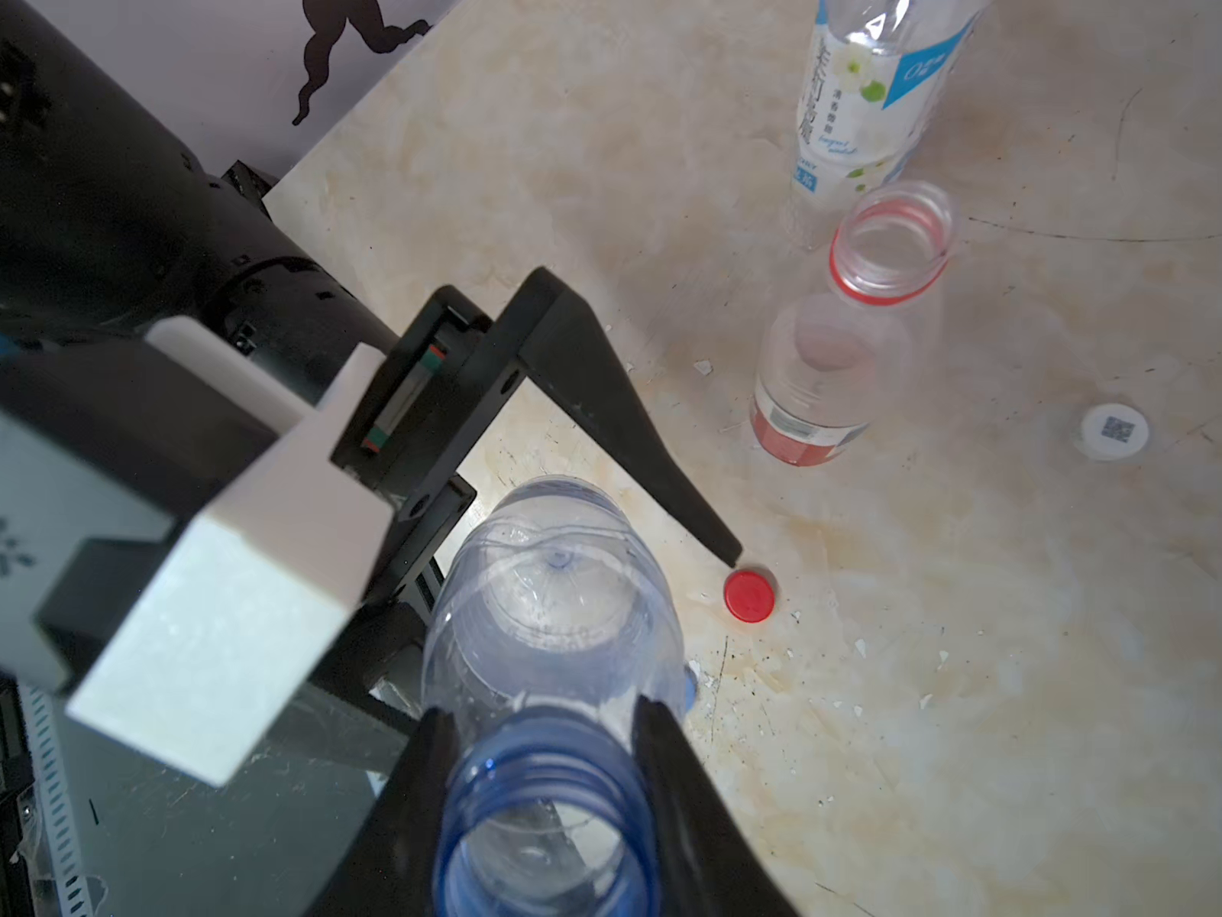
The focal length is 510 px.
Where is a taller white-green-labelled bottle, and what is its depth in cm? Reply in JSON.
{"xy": [886, 46], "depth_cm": 21.2}
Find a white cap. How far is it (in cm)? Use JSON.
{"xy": [1110, 434], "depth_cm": 29.2}
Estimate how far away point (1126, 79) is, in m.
0.33
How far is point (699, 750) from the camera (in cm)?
34.3
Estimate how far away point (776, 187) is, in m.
0.39
